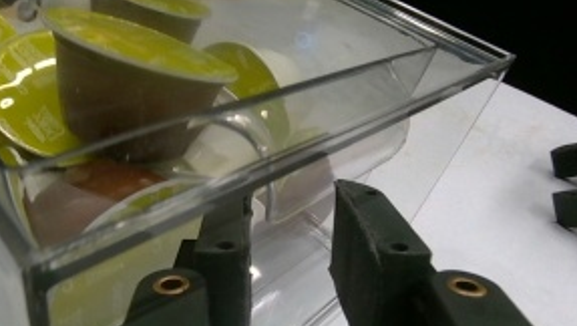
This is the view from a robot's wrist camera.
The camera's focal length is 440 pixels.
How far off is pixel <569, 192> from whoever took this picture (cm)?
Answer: 29 centimeters
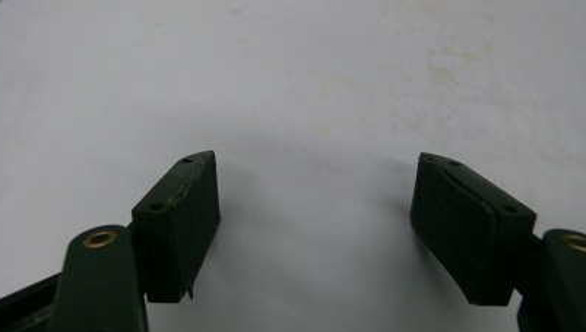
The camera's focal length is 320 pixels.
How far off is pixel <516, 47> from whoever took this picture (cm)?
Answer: 15 centimeters
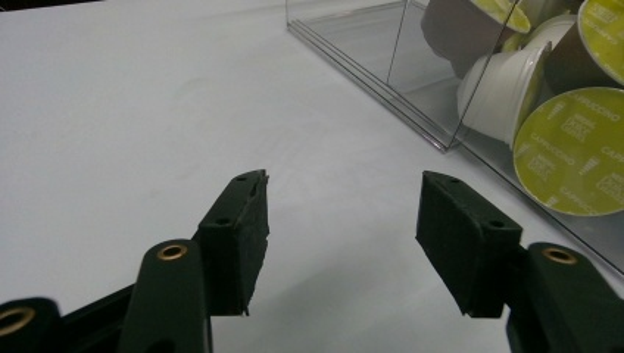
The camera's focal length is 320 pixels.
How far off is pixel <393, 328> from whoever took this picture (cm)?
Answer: 12 centimeters
